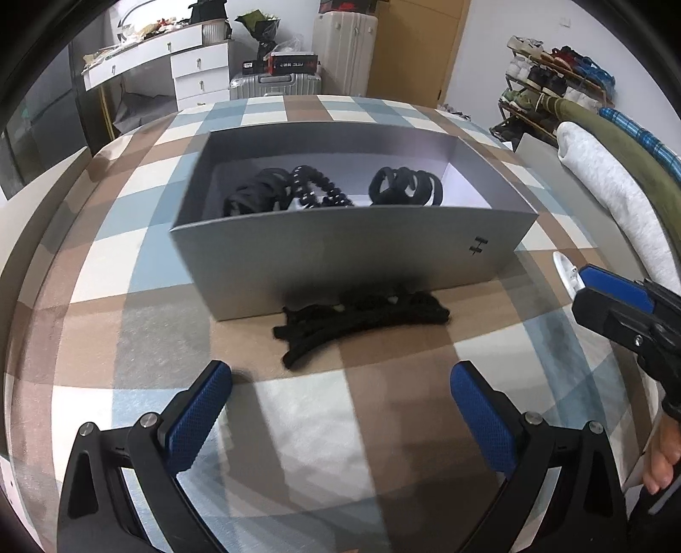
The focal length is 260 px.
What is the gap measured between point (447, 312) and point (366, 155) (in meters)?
0.12

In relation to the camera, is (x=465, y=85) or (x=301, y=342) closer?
(x=301, y=342)

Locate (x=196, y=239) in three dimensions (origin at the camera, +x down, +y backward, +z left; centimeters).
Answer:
(-1.8, -8.1, 5.1)

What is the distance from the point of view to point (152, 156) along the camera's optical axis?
0.23 meters

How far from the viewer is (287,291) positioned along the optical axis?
120mm

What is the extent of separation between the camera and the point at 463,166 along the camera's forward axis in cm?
17.0

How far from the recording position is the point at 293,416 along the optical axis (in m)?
0.11

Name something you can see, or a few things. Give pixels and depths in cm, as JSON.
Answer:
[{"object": "grey box", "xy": [341, 251], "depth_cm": 10.7}]

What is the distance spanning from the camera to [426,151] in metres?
0.17

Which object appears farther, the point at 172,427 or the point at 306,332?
the point at 306,332

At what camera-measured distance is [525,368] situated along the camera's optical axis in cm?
13.0

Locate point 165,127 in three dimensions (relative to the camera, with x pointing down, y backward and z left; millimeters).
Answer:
(-262, -287, 280)

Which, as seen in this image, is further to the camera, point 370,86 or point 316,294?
point 370,86

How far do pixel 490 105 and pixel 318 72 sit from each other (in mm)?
1266

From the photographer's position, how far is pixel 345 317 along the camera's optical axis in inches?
4.95

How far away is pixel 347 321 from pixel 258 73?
4.759 ft

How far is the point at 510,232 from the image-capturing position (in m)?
0.12

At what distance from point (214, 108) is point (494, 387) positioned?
0.53 metres
